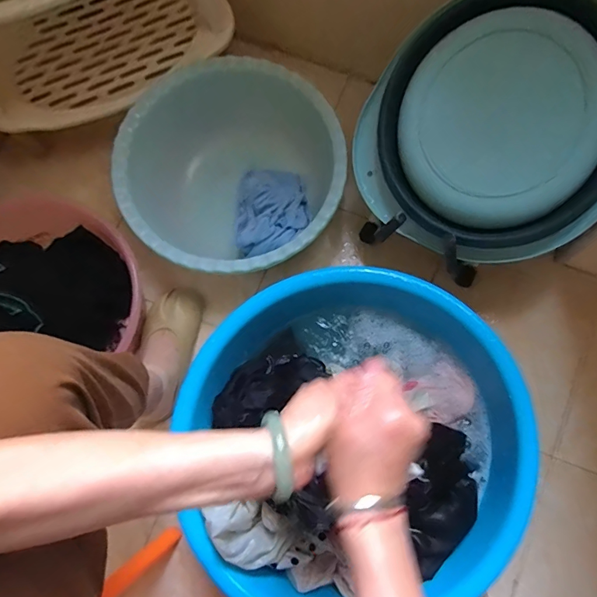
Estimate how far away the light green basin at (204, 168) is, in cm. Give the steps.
Edge pixels: (110, 165), (347, 165)
Actual span ≈ 41.7 cm
Span in the image = 347 − 110 = 237 px
Focal length ≈ 430 px
Depth = focal length × actual span / span in the image = 430 × 41.7 / 237 = 75.7 cm
